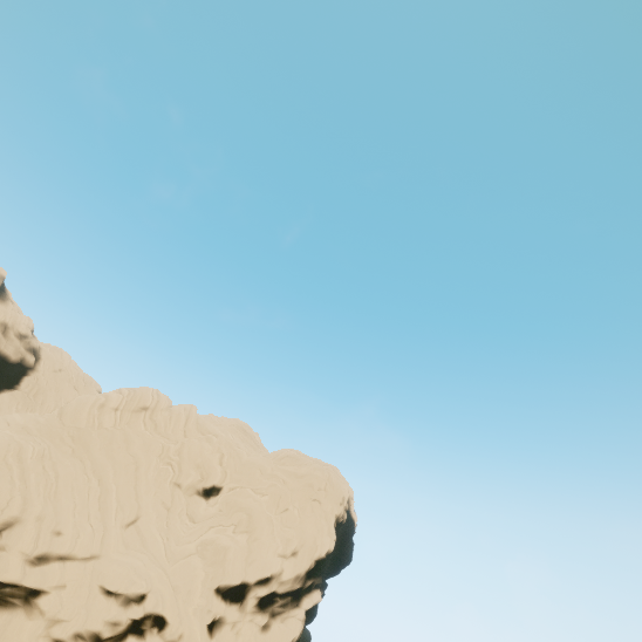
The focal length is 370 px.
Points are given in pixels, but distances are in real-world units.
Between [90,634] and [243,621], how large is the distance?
1100cm

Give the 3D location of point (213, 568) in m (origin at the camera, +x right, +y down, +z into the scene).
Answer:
(-8.83, 20.22, 29.51)

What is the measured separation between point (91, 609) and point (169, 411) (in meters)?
21.7

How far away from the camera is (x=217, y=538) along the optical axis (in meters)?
31.3

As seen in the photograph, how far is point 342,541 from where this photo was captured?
4206 centimetres

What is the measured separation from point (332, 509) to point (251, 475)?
9.08 m

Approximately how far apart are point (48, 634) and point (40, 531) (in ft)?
21.3

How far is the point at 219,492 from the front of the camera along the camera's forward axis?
3781cm

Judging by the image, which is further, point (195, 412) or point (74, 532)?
point (195, 412)

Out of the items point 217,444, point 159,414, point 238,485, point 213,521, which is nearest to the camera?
point 213,521

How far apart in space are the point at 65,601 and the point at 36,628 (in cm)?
190

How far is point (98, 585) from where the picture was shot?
2638 cm

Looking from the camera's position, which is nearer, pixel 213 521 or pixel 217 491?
pixel 213 521

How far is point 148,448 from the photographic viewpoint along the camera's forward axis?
125 ft

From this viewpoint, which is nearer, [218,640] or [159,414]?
[218,640]

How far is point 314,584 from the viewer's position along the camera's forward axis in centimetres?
3318

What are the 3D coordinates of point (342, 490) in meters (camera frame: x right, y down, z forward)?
(2.18, 18.85, 41.05)

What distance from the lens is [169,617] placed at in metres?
26.2

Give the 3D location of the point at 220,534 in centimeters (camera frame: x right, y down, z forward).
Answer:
(-889, 1880, 3187)

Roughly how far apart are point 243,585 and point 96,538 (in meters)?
12.3

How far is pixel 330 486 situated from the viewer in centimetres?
4016

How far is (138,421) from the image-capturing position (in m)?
42.3

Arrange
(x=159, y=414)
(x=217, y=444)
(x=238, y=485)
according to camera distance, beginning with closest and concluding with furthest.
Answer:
1. (x=238, y=485)
2. (x=217, y=444)
3. (x=159, y=414)
